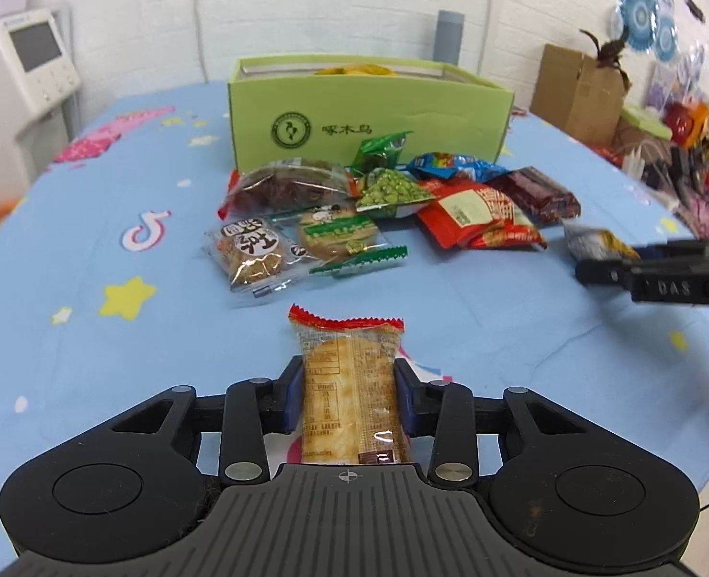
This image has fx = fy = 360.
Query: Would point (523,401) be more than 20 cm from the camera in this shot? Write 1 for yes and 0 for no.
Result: 0
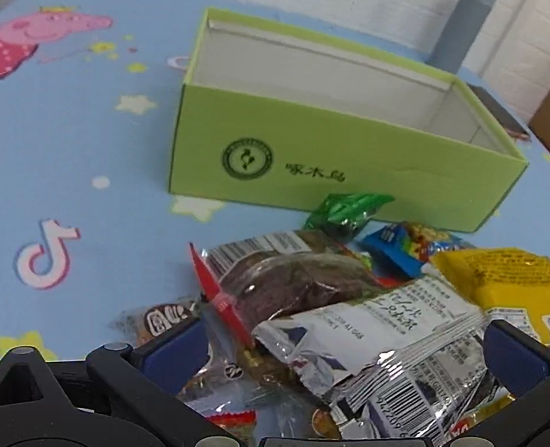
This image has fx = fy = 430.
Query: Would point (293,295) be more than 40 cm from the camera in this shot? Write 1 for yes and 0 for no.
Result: 0
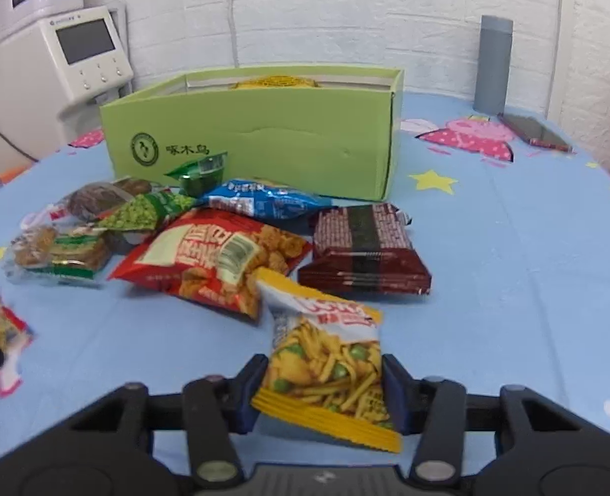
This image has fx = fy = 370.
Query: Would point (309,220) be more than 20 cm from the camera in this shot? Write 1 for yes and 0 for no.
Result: 1
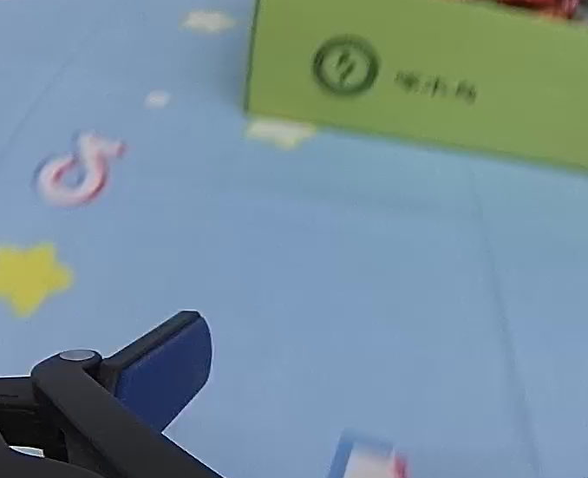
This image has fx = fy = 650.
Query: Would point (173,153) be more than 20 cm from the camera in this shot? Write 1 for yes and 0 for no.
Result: 1
